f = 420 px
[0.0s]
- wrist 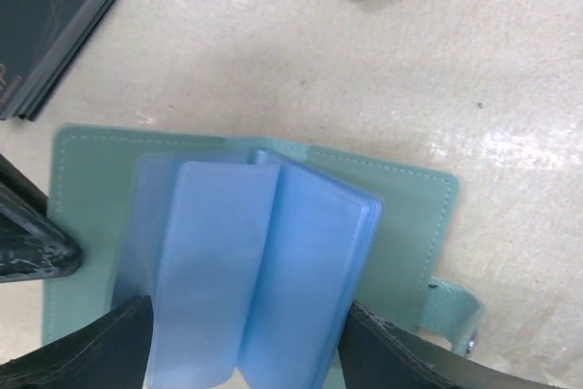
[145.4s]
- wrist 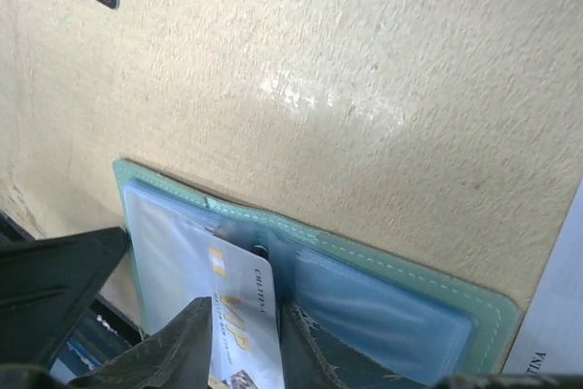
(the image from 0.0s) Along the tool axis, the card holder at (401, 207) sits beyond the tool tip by 0.040 m.
